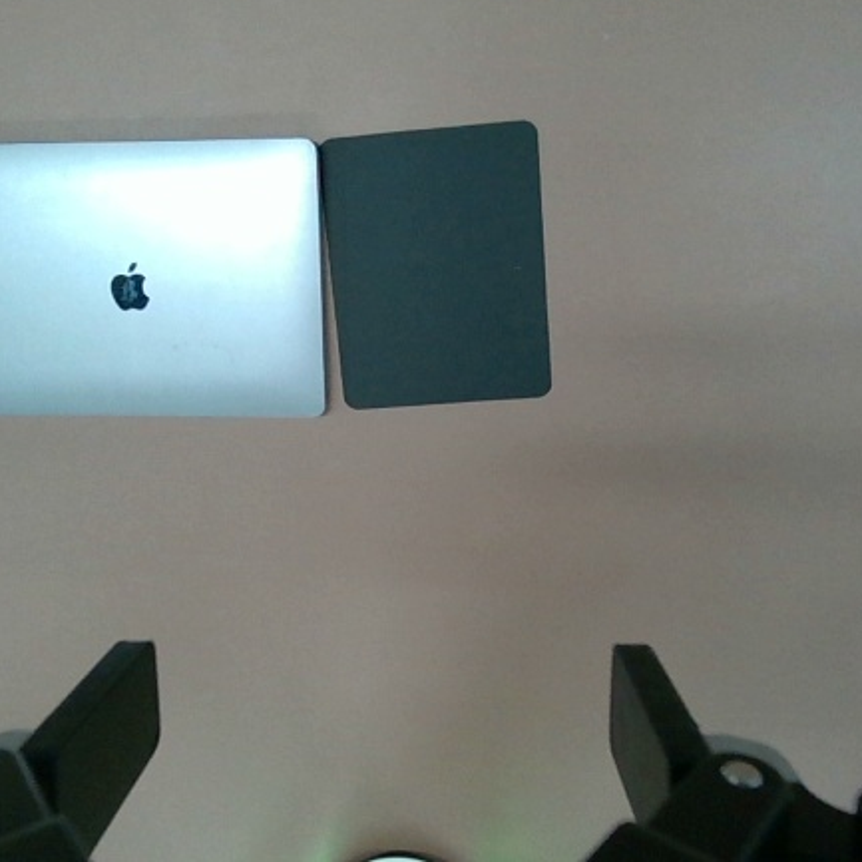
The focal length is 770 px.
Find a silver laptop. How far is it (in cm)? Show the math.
Location: (128, 275)
Opposite edges: (123, 144), (128, 415)
Size in pixels = √((128 - 123)² + (415 - 144)²) = 271 px
True size ≈ 20.9 cm
Distance from the camera = focal length · true size / size in pixels = 770 · 20.9 / 271 = 59.4 cm
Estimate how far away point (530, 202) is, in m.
0.58
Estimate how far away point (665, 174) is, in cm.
56.9
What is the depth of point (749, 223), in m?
0.57
